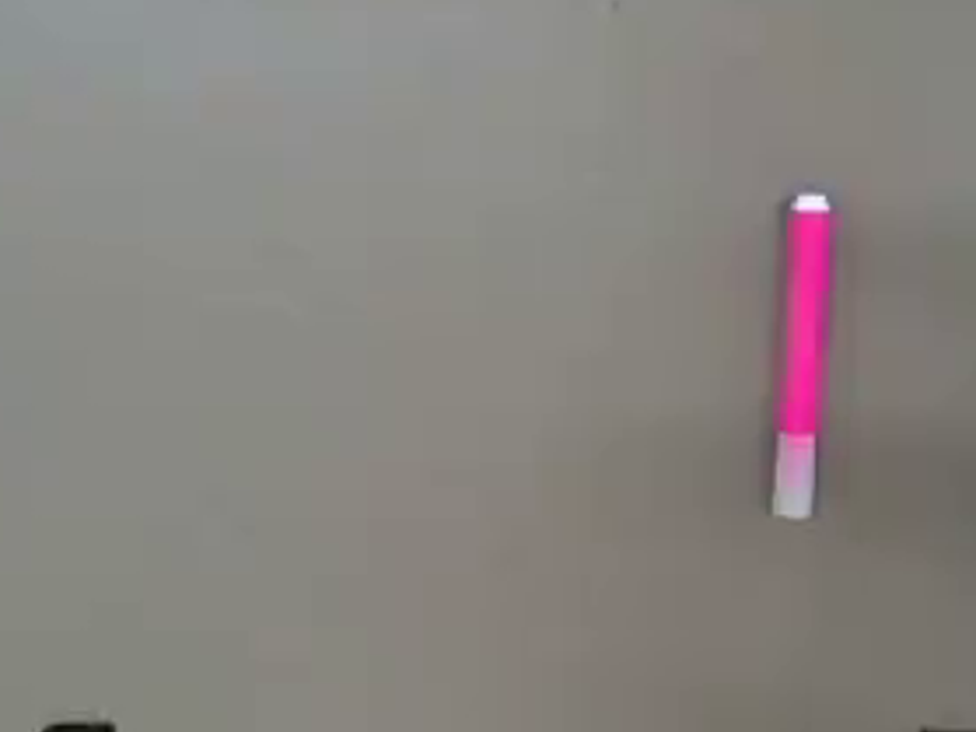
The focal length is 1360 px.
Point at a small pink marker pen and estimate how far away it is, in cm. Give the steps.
Location: (813, 211)
Edges: (795, 520), (811, 195)
Size in pixels = √((811 - 795)² + (520 - 195)²) = 325 px
Real size ≈ 13.3 cm
Depth = focal length × real size / size in pixels = 1360 × 13.3 / 325 = 55.7 cm
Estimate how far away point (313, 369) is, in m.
0.563
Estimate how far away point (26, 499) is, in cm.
57.6
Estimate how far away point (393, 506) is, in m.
0.571
